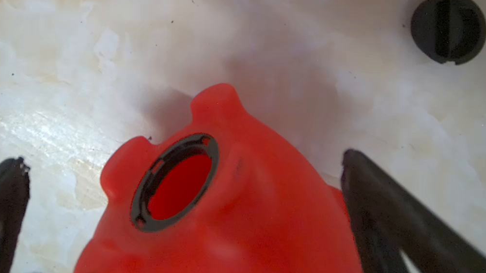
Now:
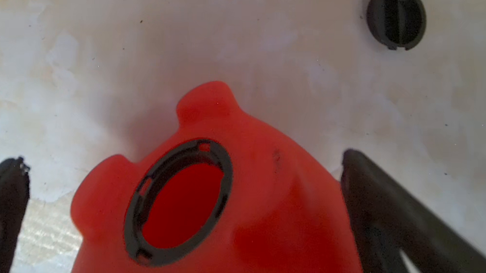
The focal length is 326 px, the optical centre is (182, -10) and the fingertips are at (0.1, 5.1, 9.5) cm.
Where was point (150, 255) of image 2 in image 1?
[145, 222]
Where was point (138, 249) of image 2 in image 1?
[138, 215]
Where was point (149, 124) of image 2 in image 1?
[174, 111]
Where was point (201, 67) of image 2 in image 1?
[225, 65]
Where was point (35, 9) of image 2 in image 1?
[85, 8]
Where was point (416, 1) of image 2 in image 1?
[475, 12]
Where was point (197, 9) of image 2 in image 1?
[224, 12]
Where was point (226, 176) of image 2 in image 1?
[211, 170]
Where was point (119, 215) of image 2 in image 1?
[133, 186]
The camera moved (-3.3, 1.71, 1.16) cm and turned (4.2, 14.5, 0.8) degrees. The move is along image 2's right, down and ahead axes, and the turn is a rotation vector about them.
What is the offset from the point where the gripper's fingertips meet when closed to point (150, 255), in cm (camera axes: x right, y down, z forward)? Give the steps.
In image 1: (145, 222)
Lens distortion: small
With the camera's turn undone = (145, 222) rotated by (-4.2, -14.5, -0.8) degrees = (56, 278)
Disparity in x = 56 - 150 = -94 px
Pixels from centre = 56 - 182 = -126 px
Depth = (focal length * move right - pixels from centre * move ahead) / disparity = (326 * (-3.3) - (-126) * 1.16) / (-94) = (-1075.8 - (-146.16)) / (-94) = -929.64 / (-94) = 9.9 cm
Right of the camera ≈ -1.0 cm
Down from the camera ≈ 7.6 cm
Offset = (right, down, depth) - fingertips = (-1.0, 7.6, 9.9) - (0.1, 5.1, 9.5) = (-1.1, 2.5, 0.4) cm
Between the fingers? no
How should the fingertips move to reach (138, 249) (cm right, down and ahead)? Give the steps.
In image 1: (138, 215)
Lens distortion: small
With the camera's turn undone = (138, 215) rotated by (-4.2, -14.5, -0.8) degrees = (47, 272)
Disparity in x = 47 - 138 = -91 px
Pixels from centre = 47 - 182 = -135 px
Depth = (focal length * move right - pixels from centre * move ahead) / disparity = (326 * (-3.3) - (-135) * 1.16) / (-91) = (-1075.8 - (-156.6)) / (-91) = -919.2 / (-91) = 10.1 cm
Right of the camera ≈ -1.4 cm
Down from the camera ≈ 7.5 cm
Offset = (right, down, depth) - fingertips = (-1.4, 7.5, 10.1) - (0.1, 5.1, 9.5) = (-1.5, 2.4, 0.6) cm
Between the fingers? no
